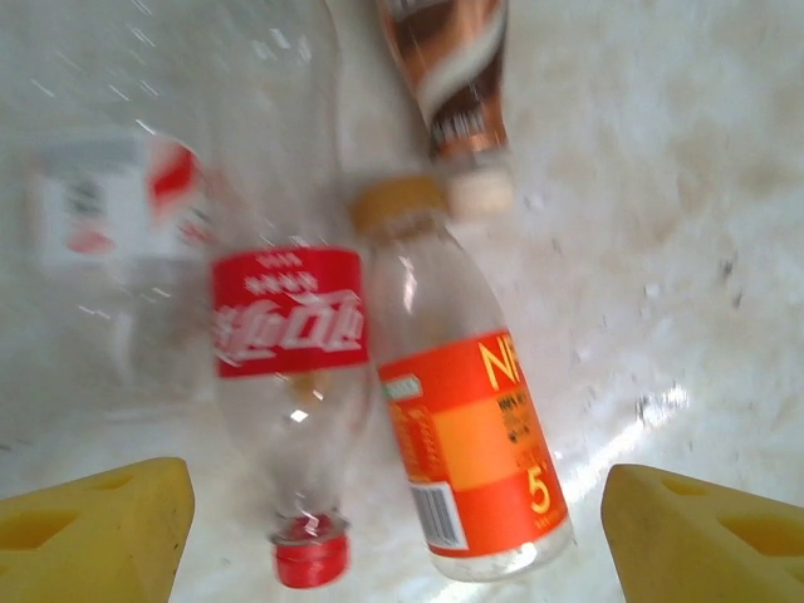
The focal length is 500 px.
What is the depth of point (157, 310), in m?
0.23
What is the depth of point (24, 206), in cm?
23.8
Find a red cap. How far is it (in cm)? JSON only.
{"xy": [305, 565], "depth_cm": 18.6}
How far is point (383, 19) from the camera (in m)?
0.22
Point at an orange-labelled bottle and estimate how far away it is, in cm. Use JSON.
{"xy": [472, 446], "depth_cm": 17.7}
